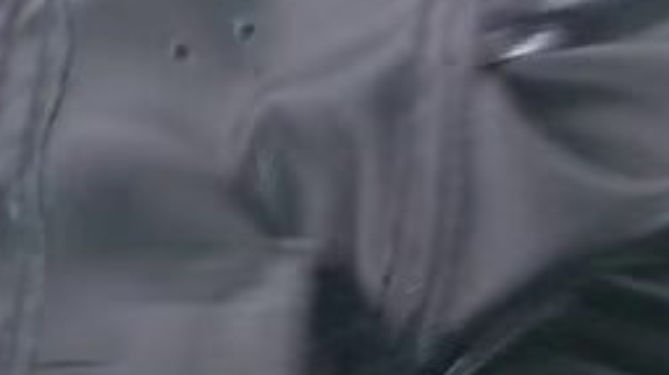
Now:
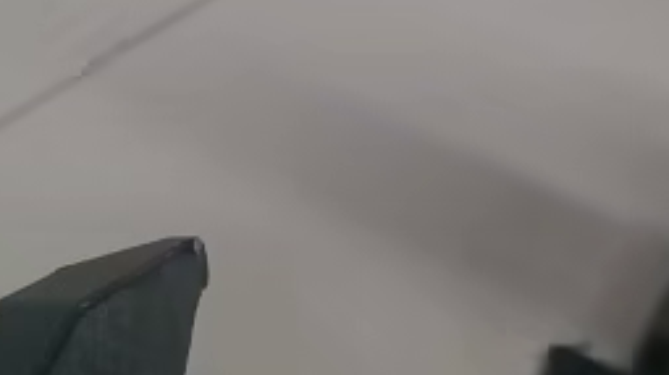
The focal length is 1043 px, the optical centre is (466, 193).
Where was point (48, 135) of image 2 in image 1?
hidden
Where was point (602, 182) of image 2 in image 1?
out of view
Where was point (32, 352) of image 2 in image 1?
on the gripper
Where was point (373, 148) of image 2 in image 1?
out of view
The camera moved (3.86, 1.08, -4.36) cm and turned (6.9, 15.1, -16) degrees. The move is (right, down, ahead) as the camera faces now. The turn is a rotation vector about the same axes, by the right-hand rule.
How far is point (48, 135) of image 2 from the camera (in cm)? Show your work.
In image 1: hidden, so can't triangulate
Depth by eye ≈ 27.6 cm
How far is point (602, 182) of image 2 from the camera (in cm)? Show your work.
In image 1: out of view, so can't triangulate
Depth by eye ≈ 31.3 cm
